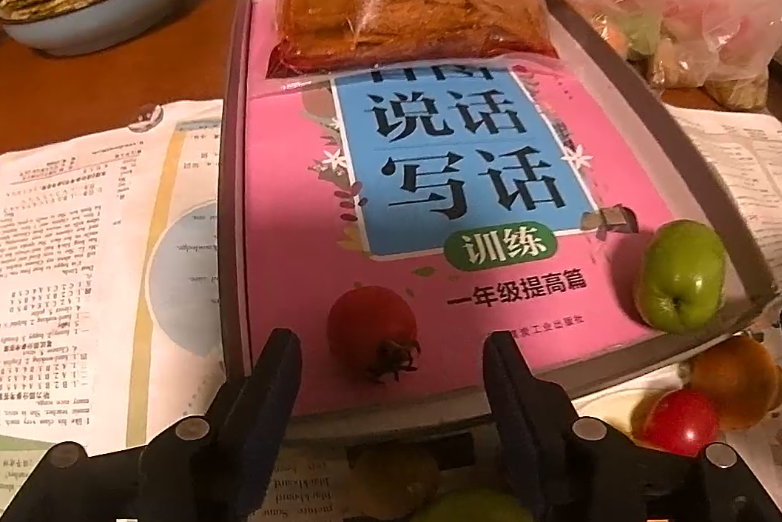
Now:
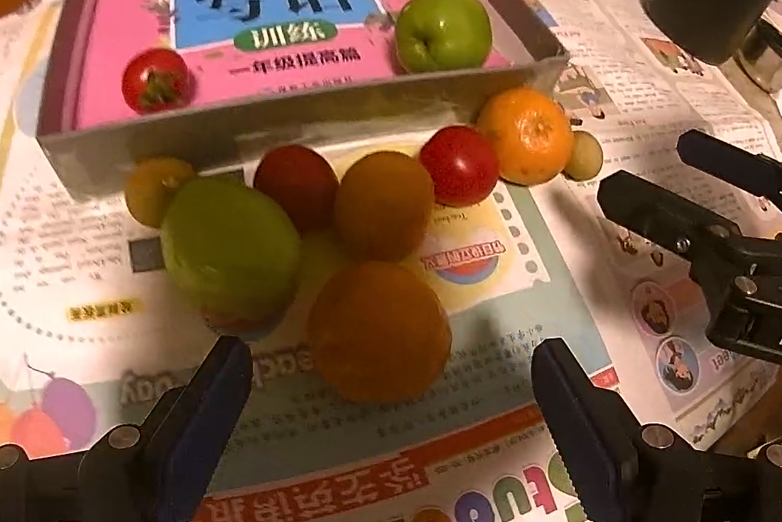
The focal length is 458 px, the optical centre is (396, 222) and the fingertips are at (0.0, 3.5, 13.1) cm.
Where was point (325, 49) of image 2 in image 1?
[549, 272]
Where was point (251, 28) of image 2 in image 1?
[461, 231]
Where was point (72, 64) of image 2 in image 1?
[237, 257]
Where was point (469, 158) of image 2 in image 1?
[698, 428]
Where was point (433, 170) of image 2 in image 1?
[666, 444]
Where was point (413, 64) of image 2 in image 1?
[654, 318]
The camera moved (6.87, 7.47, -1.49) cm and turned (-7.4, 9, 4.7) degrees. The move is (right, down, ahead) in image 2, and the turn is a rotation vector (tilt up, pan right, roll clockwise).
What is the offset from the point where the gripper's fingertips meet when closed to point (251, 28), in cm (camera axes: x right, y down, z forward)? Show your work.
Match in image 1: (461, 231)
Lens distortion: too large to triangulate
Estimated depth ~ 20.5 cm
Right of the camera ~ -7.2 cm
Down from the camera ~ -9.7 cm
From the fingertips = (right, down, depth) - fingertips = (-7.2, -9.7, 20.5) - (0.0, 3.5, 13.1) = (-7.2, -13.2, 7.4) cm
If I closed now, would that point be between the fingertips? no
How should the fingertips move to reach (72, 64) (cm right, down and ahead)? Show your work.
Match in image 1: (237, 257)
Lens distortion: too large to triangulate
Estimated depth ~ 16.2 cm
Right of the camera ~ -14.9 cm
Down from the camera ~ -7.3 cm
From the fingertips = (right, down, depth) - fingertips = (-14.9, -7.3, 16.2) - (0.0, 3.5, 13.1) = (-14.9, -10.8, 3.1) cm
If I closed now, would that point be between the fingertips? no
